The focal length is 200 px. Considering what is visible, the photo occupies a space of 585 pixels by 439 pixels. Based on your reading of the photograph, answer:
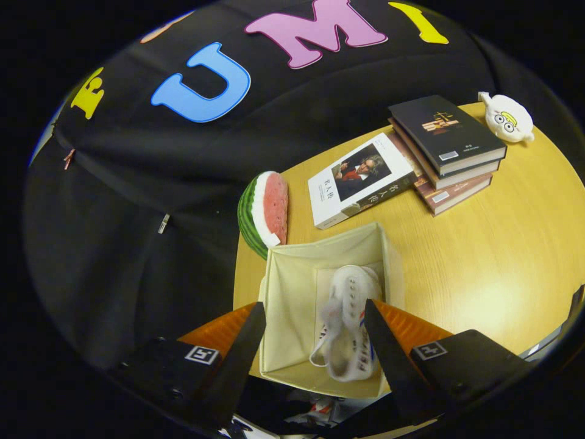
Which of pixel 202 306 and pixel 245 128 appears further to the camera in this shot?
pixel 202 306

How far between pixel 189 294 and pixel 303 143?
0.93 metres

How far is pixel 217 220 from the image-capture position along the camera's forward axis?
1.02 metres

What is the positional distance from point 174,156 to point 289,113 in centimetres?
50.7

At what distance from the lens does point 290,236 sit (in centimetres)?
59.5

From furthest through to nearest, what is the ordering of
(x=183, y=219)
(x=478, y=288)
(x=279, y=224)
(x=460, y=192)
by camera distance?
(x=183, y=219)
(x=279, y=224)
(x=460, y=192)
(x=478, y=288)

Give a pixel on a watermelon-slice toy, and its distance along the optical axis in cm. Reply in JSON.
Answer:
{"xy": [265, 213], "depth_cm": 51.6}

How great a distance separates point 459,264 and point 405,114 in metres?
0.41

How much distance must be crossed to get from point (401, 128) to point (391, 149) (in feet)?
0.24

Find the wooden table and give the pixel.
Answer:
[499, 244]

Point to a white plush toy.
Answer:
(506, 119)

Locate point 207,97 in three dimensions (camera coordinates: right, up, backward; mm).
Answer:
(-316, 494, -532)

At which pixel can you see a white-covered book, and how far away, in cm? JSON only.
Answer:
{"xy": [360, 178], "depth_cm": 43.6}

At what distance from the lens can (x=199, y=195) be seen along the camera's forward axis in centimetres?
88.1

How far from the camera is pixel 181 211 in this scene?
0.93 metres

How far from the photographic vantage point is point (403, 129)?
0.38 metres

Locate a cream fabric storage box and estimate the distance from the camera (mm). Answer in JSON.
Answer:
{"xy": [288, 274], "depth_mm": 364}

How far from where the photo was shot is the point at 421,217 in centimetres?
36.0

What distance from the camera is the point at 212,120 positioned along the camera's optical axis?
2.035 ft

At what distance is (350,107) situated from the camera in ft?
1.98

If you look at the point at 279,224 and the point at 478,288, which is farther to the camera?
the point at 279,224

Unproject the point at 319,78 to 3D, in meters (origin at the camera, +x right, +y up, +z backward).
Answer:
(0.069, 0.544, -0.504)
